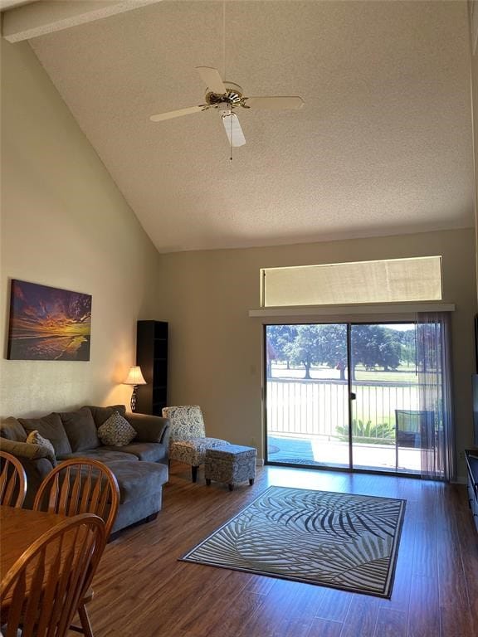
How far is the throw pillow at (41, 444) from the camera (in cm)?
433.2
